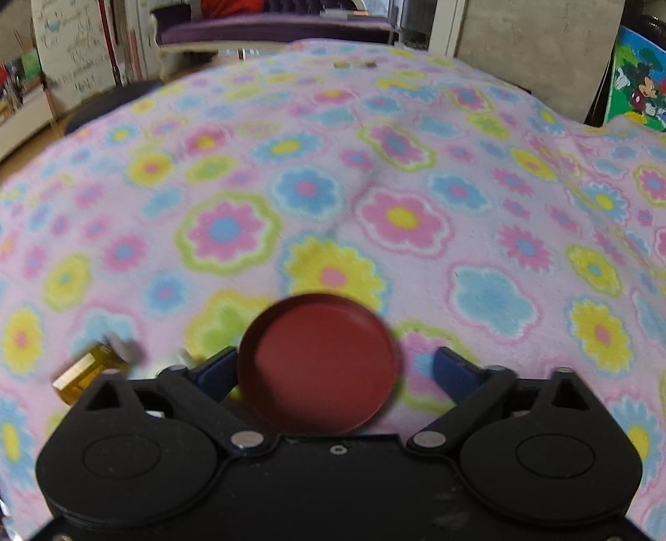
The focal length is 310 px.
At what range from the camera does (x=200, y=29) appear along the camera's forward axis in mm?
1152

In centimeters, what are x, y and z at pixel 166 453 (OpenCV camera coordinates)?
(-3.3, 3.5, 4.6)

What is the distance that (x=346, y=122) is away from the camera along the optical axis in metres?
0.276

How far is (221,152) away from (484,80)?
510mm

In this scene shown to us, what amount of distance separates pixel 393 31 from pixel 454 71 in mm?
641

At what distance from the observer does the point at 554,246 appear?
19.8cm

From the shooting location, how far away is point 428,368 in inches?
5.70

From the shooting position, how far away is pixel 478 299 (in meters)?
0.170

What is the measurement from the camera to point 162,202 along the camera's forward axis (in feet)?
0.726

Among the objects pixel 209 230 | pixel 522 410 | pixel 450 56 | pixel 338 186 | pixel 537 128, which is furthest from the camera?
pixel 450 56

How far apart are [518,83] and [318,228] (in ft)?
2.124

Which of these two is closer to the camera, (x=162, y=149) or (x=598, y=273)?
(x=598, y=273)

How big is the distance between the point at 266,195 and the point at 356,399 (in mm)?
155

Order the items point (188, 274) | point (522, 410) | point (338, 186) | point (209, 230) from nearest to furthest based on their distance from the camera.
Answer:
1. point (522, 410)
2. point (188, 274)
3. point (209, 230)
4. point (338, 186)

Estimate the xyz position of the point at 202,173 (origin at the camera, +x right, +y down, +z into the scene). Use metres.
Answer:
(-0.122, -0.089, 0.246)

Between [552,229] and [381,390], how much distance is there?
19.9cm

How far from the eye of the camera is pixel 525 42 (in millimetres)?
433

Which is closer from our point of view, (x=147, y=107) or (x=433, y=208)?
(x=433, y=208)

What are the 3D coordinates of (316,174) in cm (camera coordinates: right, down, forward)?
(-1.8, -7.5, 22.3)

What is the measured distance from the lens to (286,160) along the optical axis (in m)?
0.239

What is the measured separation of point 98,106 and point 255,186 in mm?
951

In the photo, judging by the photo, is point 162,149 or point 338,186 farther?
point 162,149

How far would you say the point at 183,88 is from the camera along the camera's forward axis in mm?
422
